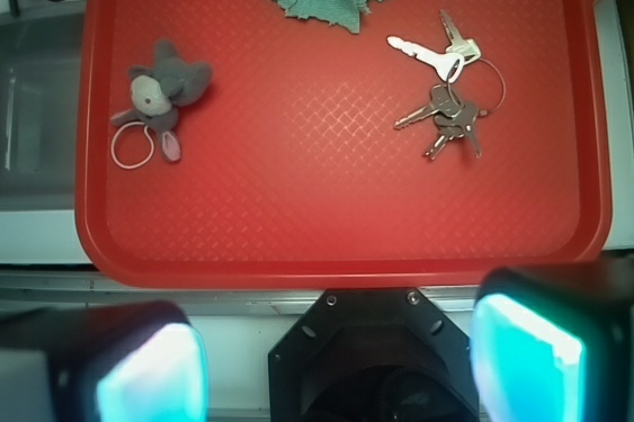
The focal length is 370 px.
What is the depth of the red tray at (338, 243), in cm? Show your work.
Physical size ≈ 42.3 cm
Opposite edges: (80, 102), (603, 102)
Size in the image = 603 - 80 = 523 px
Distance = focal length × physical size / size in the image = 370 × 42.3 / 523 = 29.9 cm
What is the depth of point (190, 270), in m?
0.283
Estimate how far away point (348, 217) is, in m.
0.295
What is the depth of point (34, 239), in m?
0.293
